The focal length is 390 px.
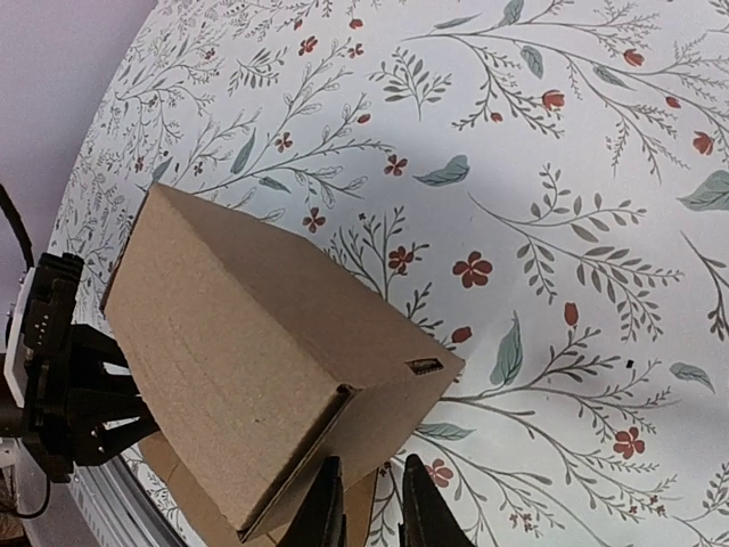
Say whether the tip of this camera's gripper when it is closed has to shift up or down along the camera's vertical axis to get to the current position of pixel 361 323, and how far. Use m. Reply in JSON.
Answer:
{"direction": "up", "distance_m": 0.036}

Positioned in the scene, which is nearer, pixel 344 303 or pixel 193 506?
pixel 344 303

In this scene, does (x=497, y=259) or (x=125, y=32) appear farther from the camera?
(x=125, y=32)

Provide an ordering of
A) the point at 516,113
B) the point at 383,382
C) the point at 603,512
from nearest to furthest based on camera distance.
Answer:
the point at 383,382 → the point at 603,512 → the point at 516,113

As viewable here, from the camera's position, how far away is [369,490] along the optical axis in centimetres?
17.0

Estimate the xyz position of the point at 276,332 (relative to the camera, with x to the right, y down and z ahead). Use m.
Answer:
(-0.020, 0.013, 0.083)

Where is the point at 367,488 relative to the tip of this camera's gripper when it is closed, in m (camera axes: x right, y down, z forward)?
(-0.001, 0.054, 0.077)

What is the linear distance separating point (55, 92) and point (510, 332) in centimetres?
64.0

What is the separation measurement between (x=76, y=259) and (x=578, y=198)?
9.43 inches

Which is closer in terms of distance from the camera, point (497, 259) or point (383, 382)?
point (383, 382)

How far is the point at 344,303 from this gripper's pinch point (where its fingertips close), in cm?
5.9

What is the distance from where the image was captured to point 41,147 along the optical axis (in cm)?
41.8

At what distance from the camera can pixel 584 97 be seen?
0.507 ft

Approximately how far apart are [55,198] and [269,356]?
60.7 centimetres

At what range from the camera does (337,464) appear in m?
0.087

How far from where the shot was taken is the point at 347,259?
0.660 feet

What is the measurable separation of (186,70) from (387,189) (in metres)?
0.277

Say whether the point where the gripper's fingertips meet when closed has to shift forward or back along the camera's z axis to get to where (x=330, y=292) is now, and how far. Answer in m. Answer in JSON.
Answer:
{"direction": "forward", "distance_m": 0.045}

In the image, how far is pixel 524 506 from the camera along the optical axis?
141 mm

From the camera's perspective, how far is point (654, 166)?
0.447ft

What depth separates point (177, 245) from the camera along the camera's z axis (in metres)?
0.105

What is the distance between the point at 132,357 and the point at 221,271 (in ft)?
0.183

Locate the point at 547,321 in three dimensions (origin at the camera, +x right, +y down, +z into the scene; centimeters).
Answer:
(7.7, 2.1, 15.2)

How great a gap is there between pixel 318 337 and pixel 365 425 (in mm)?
27

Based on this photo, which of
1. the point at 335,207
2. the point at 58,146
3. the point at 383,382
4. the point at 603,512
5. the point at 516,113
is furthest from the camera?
the point at 58,146

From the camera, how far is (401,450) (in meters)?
0.172

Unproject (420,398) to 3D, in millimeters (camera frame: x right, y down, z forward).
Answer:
(19, 44, 130)
